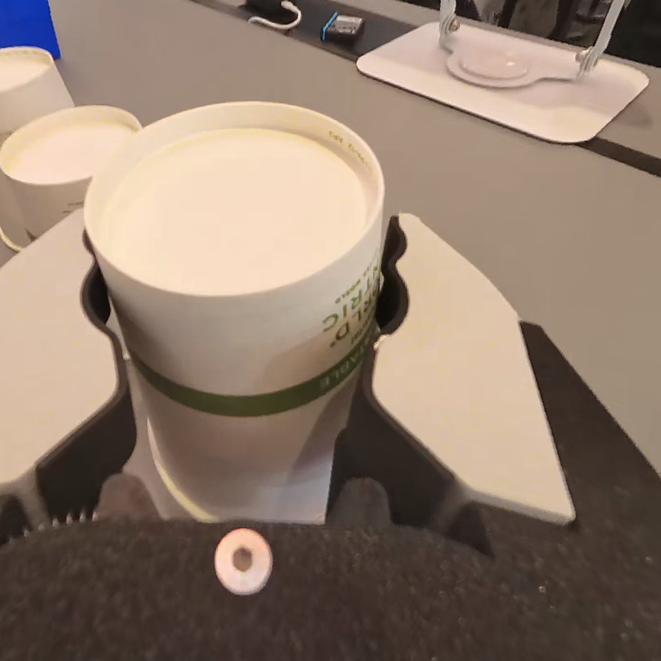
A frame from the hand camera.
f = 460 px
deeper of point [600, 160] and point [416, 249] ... point [600, 160]
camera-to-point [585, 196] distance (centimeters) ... 34
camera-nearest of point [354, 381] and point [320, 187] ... point [320, 187]
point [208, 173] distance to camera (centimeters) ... 10
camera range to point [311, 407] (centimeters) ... 11
